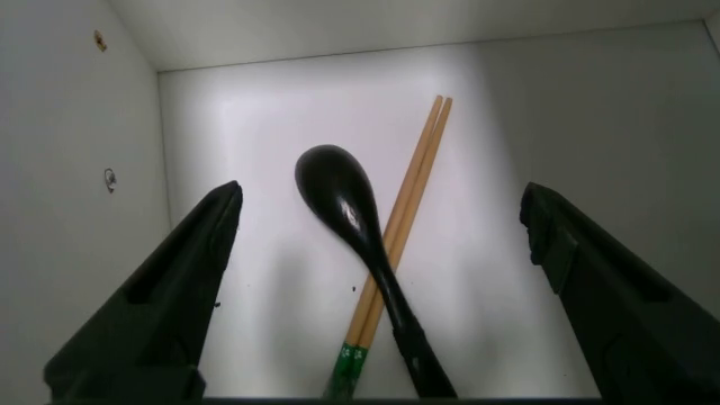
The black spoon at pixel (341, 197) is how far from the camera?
19.1 centimetres
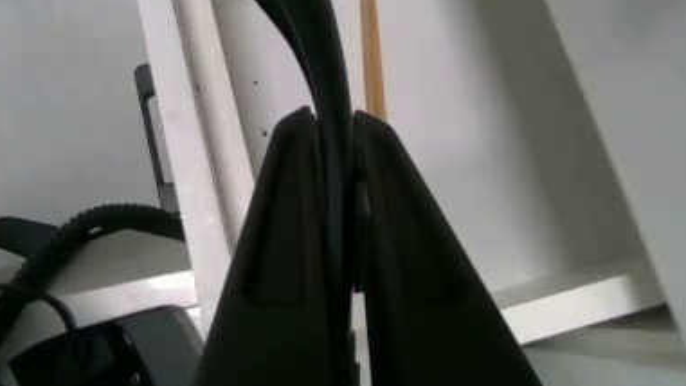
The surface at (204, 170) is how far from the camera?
25.3 centimetres
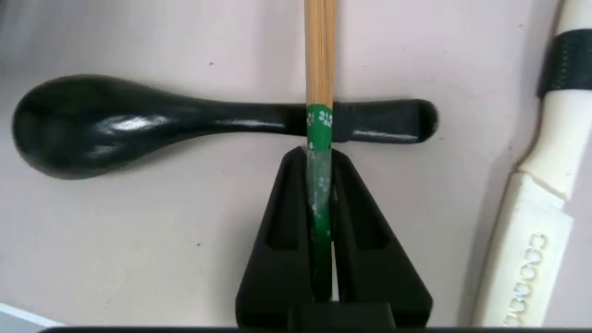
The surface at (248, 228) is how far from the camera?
12.6 centimetres
